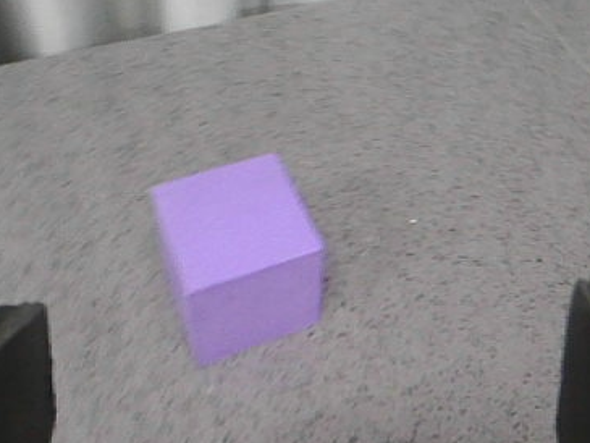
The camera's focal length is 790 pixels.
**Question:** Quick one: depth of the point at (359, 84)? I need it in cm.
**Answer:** The point at (359, 84) lies at roughly 48.9 centimeters from the camera.

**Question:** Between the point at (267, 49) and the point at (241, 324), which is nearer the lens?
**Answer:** Checking the point at (241, 324) against the point at (267, 49), the one with less depth is the point at (241, 324).

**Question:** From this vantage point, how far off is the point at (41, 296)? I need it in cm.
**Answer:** The distance from the camera to the point at (41, 296) comes out to 39.1 centimeters.

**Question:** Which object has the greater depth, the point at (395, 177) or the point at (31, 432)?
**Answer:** Of the two, the point at (395, 177) and the point at (31, 432), the farther is the point at (395, 177).

